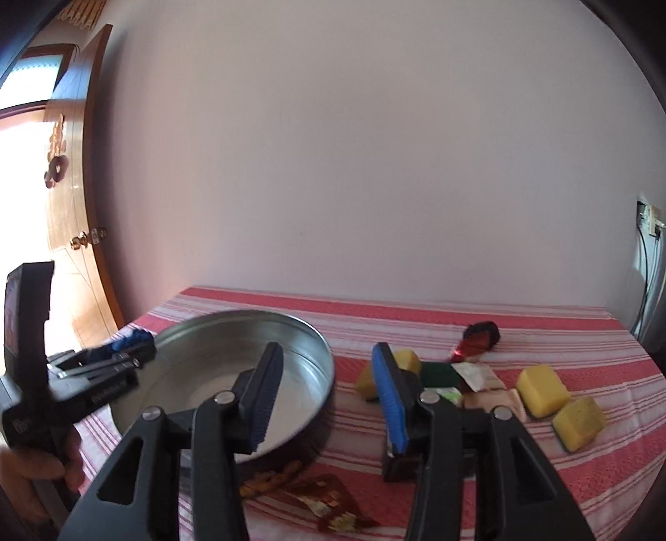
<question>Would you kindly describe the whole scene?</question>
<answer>A table with a red and white cloth stands in front of a plain pale wall, with an open wooden door on the left. On the table are a large metal basin, some yellow blocks and a few wrapped or crumpled items. Black gripper fingers reach in from the bottom, and a hand holding another black device is visible at the left edge.</answer>
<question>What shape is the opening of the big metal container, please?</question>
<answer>The opening of the metal container is round.</answer>
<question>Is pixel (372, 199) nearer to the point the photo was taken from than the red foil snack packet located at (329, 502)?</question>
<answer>No.</answer>
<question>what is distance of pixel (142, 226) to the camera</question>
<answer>24.4 in.</answer>
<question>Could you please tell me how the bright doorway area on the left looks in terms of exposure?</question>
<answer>Overexposed and washed out</answer>
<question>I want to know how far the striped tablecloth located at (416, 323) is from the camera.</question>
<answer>16.9 in.</answer>
